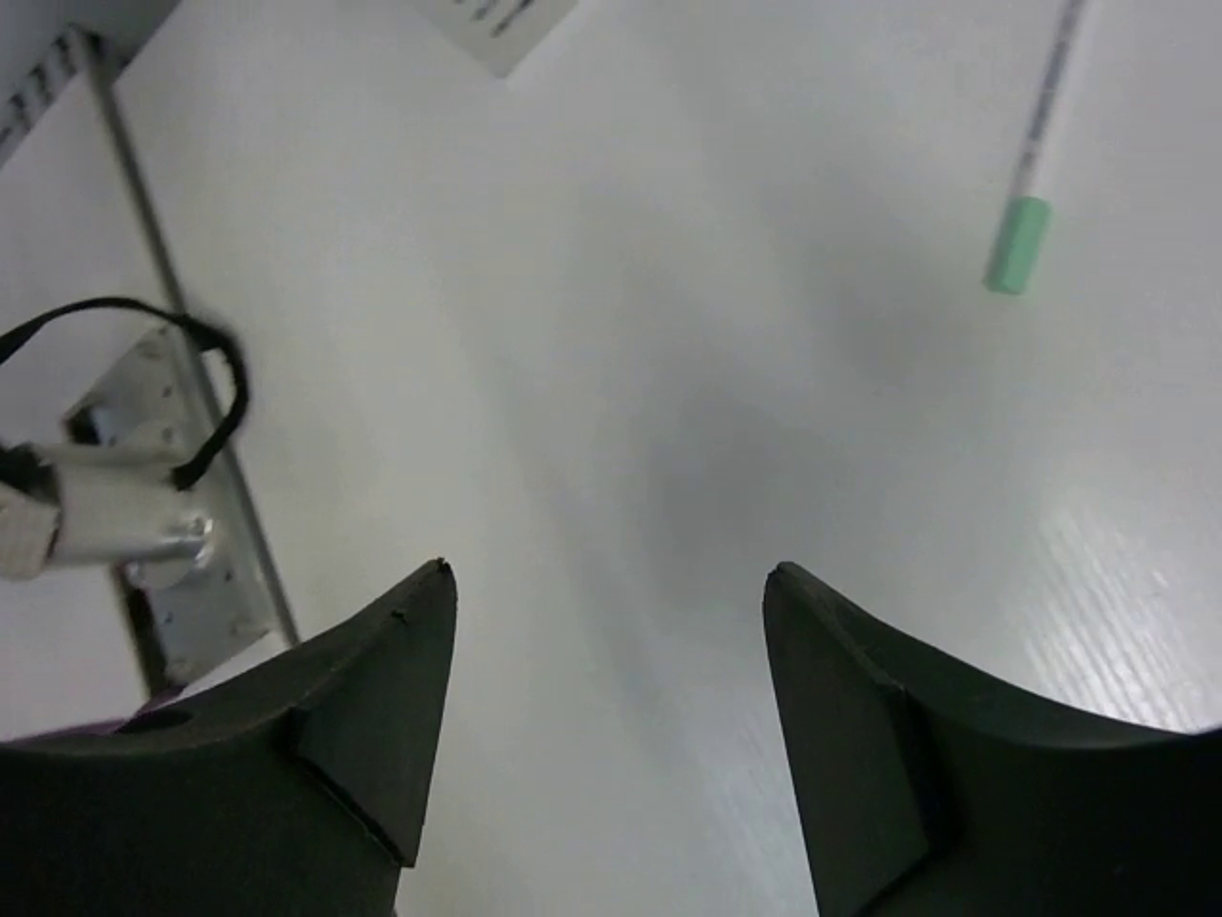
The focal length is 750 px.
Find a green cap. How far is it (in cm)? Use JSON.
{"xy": [1028, 214], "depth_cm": 25.1}
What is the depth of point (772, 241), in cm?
29.5
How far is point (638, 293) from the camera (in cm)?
32.0
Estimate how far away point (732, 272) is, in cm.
30.2
